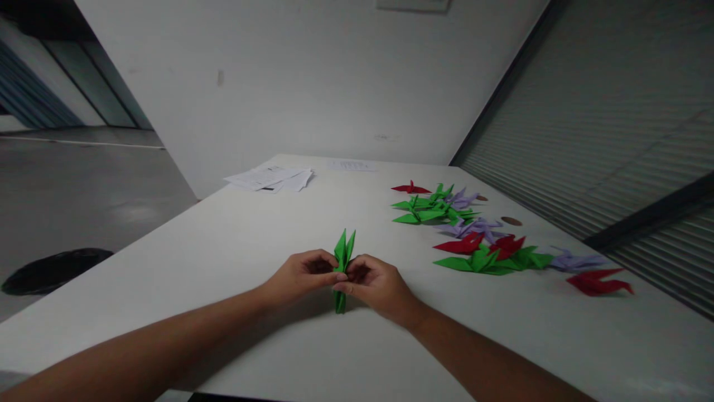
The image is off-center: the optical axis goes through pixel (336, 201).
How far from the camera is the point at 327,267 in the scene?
32.4 centimetres

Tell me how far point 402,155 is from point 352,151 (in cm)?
33.0

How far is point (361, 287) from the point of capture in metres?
0.257

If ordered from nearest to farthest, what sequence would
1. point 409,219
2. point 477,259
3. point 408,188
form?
point 477,259, point 409,219, point 408,188

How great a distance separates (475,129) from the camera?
987 mm

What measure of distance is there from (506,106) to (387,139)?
56.4 centimetres

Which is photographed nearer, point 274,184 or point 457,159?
point 274,184

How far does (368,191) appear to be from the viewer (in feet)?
2.329

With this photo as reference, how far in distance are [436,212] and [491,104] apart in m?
0.929

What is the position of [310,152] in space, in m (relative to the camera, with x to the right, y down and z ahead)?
(-0.156, -0.386, 1.056)

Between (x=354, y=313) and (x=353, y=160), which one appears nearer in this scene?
(x=354, y=313)

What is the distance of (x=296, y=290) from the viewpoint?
255mm

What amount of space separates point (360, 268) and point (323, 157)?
918mm

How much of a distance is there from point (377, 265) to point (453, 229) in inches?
13.57

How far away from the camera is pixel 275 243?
531 mm

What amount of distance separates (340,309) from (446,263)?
27.0 centimetres

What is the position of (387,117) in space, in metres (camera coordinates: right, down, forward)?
(0.292, -0.631, 1.001)

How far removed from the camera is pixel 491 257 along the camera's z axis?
1.191ft

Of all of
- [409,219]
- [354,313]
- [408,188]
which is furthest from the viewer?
[408,188]

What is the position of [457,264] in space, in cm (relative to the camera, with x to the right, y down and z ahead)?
(27.6, 19.0, 40.2)

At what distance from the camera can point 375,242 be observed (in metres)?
0.461

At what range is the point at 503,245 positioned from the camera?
431 mm

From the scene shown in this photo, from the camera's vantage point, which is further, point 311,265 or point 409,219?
point 409,219
